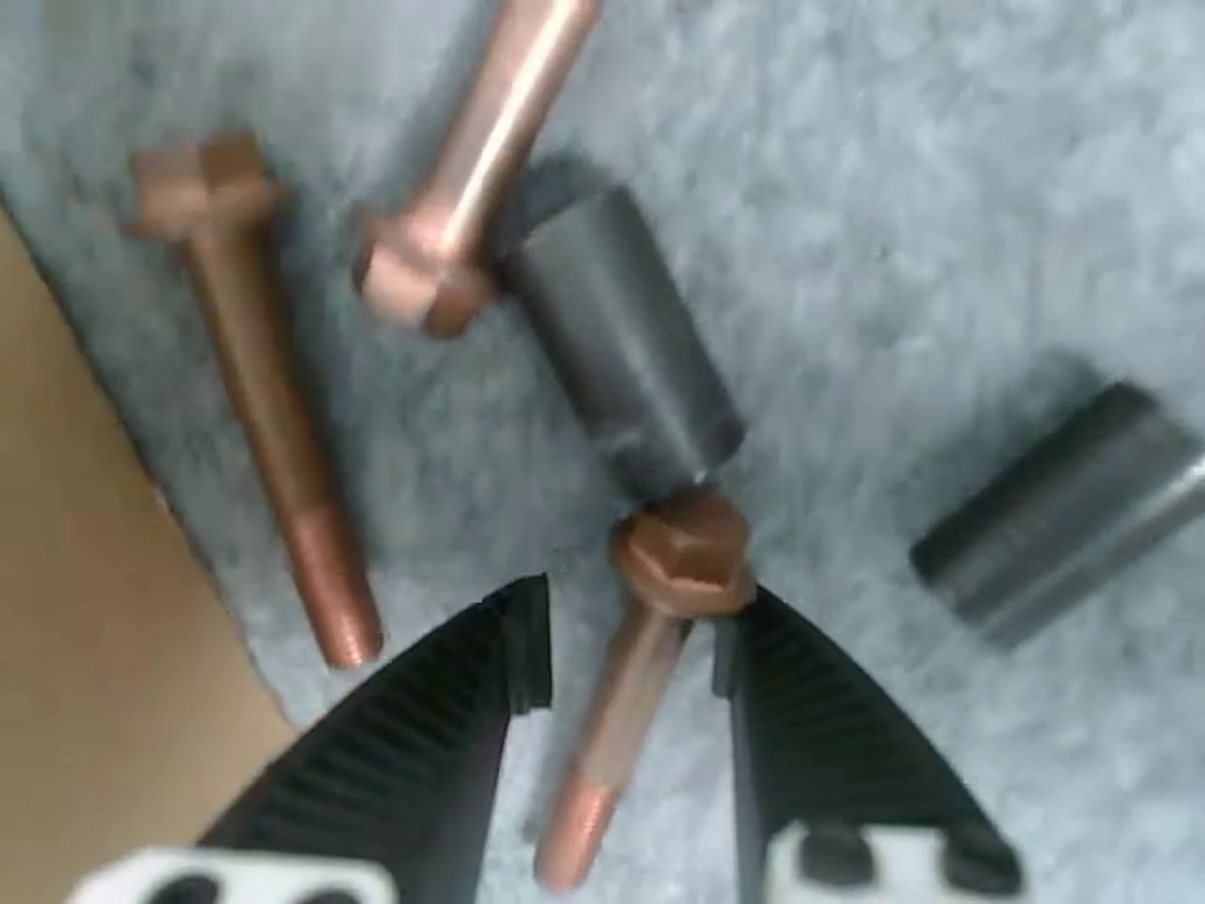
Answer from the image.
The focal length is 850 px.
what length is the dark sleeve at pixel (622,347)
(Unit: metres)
0.035 metres
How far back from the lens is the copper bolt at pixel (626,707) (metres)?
0.123 metres
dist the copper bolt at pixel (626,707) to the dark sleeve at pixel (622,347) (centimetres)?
5.5 centimetres
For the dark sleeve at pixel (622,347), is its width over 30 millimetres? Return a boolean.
false
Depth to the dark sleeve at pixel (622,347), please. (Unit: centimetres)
9.6 centimetres
